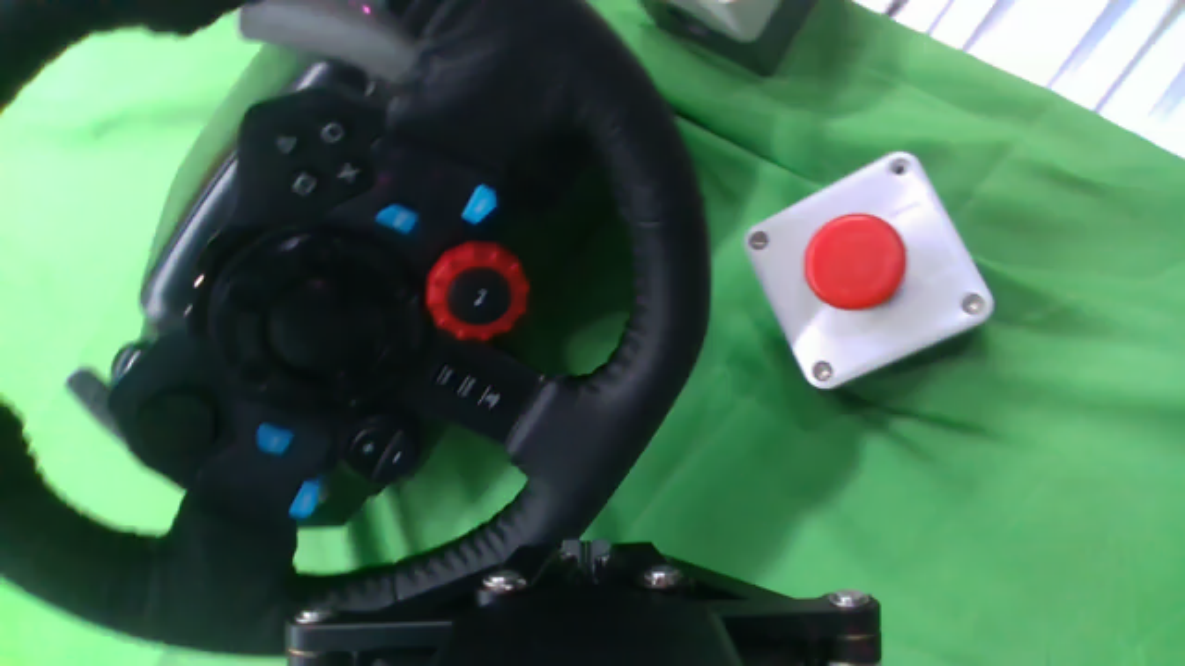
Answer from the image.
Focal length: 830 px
Question: the red dial @ <478, 287>, width
Use centimeters.
Answer: 3.7 centimeters

Question: From where this photo was taken, how far away is the red dial @ <478, 287>? Use centimeters.
Answer: 29.8 centimeters

